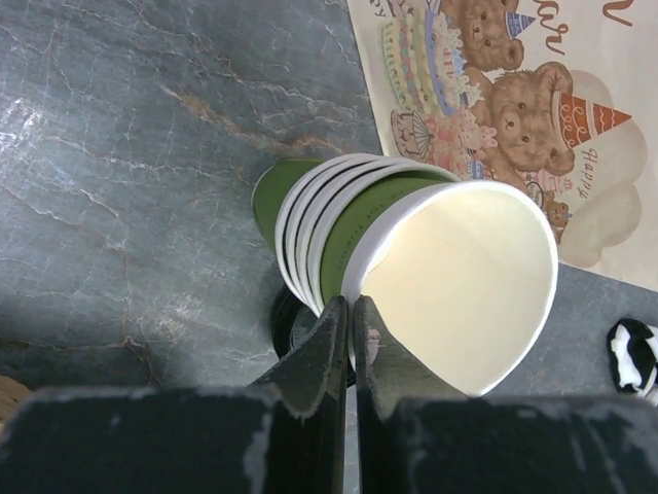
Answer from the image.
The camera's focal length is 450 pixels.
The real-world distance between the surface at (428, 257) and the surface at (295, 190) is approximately 0.071 m.
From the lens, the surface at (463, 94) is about 0.265 m away.
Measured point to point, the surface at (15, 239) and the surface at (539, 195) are 0.300 m apart.
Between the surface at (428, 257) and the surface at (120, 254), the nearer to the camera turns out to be the surface at (428, 257).
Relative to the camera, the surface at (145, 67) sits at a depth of 0.271 m.
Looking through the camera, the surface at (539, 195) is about 0.245 m away.
